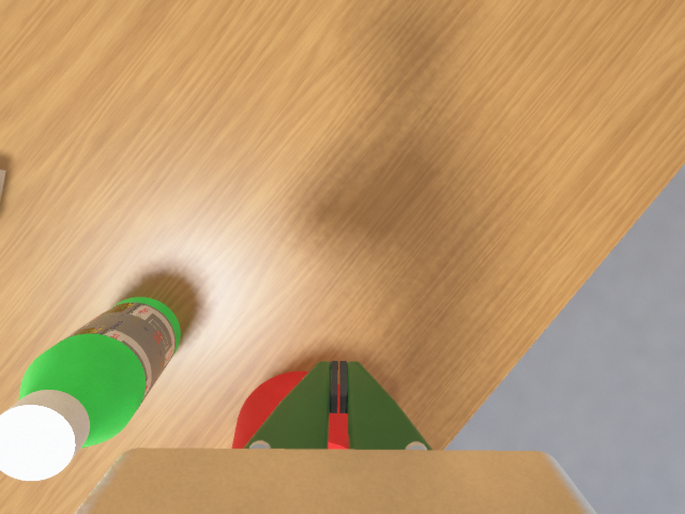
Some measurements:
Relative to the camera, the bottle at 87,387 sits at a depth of 0.186 meters.
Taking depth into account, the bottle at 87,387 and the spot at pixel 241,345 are 0.124 meters apart.
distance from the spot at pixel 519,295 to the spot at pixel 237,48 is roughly 0.256 meters
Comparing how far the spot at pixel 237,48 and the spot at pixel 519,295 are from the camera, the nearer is the spot at pixel 237,48.
